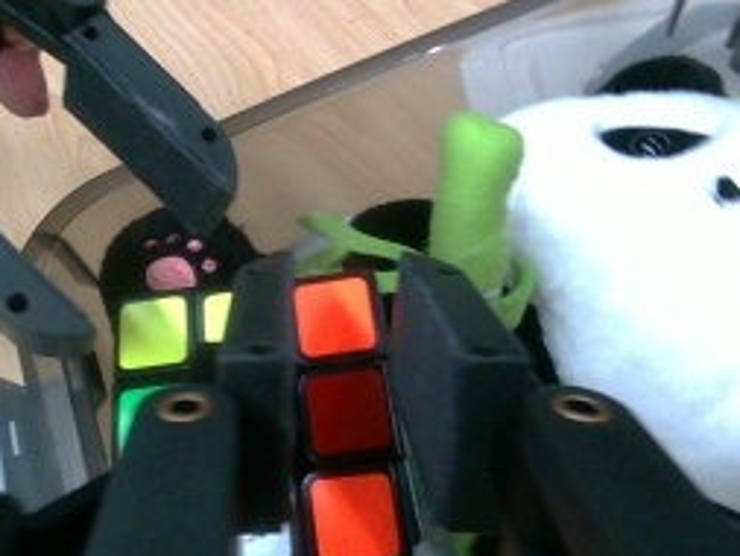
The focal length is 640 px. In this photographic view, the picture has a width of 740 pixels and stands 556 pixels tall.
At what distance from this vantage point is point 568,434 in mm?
71

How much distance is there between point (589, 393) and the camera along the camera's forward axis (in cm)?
7.9

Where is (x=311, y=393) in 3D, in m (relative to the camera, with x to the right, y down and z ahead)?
(-0.011, 0.022, 0.121)

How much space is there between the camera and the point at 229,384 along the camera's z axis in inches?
2.97

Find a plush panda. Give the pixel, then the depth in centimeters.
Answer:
(718, 294), 16.0 centimeters

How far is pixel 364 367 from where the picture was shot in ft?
0.415

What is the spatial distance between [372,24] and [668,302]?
1.037ft

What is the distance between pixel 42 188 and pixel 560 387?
0.353 m

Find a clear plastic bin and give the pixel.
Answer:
(396, 74)

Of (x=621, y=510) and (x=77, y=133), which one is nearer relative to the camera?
(x=621, y=510)

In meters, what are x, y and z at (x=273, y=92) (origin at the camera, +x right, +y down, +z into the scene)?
(-0.060, -0.114, 0.386)

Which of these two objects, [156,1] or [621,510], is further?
[156,1]

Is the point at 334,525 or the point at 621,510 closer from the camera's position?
the point at 621,510

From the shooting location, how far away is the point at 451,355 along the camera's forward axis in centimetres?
8.1

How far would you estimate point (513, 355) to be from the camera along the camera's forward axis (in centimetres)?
8.0

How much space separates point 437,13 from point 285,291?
0.365m

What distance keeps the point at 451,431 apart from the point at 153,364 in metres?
0.063

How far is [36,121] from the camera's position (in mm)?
386

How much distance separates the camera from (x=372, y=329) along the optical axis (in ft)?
0.435
